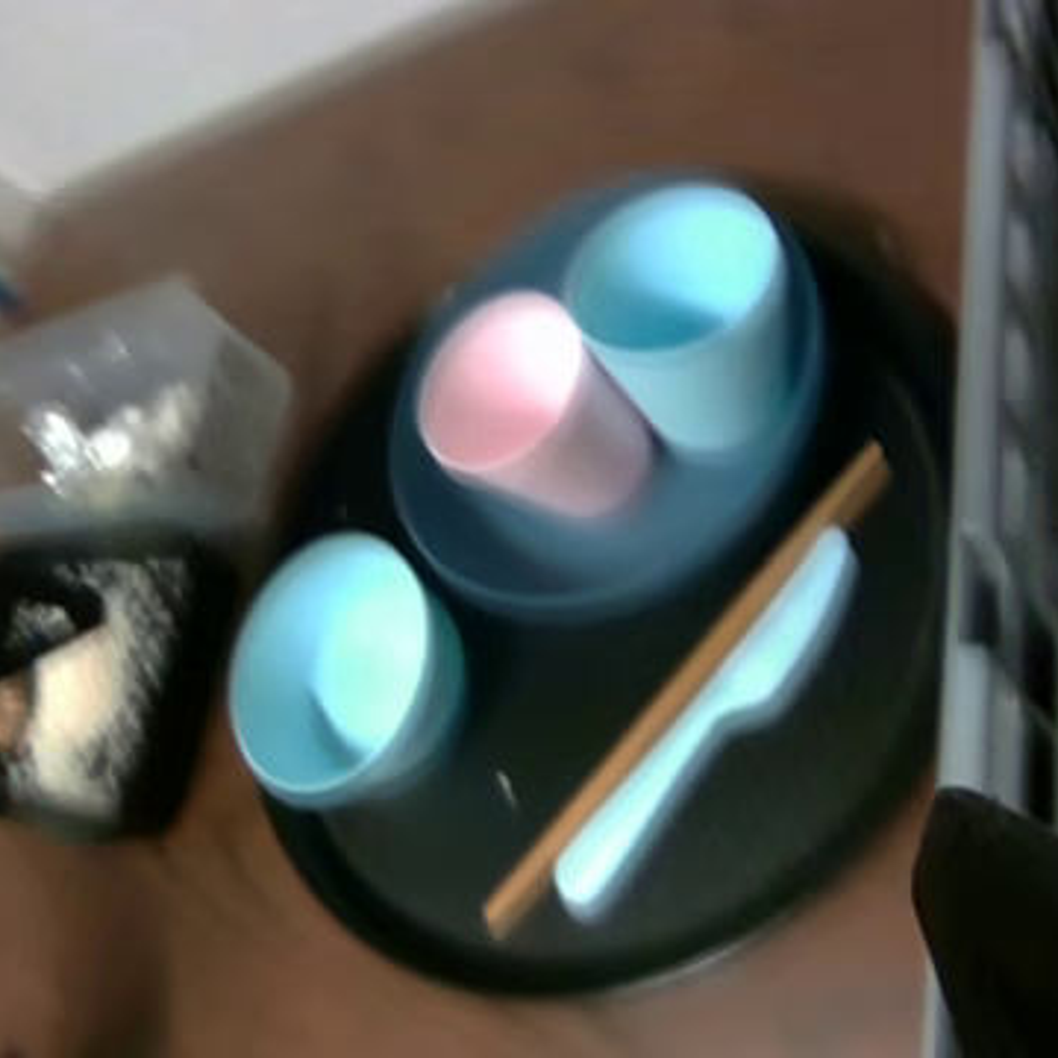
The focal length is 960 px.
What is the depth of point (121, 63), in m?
0.810
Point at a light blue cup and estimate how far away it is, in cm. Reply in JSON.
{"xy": [345, 659], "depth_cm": 48.8}
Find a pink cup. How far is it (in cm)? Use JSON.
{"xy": [536, 430], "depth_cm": 38.0}
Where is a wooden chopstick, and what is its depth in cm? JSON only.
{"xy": [841, 504], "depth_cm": 35.9}
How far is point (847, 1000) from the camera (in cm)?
30.4
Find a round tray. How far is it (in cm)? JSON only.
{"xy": [404, 856], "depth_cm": 42.5}
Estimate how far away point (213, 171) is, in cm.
80.5
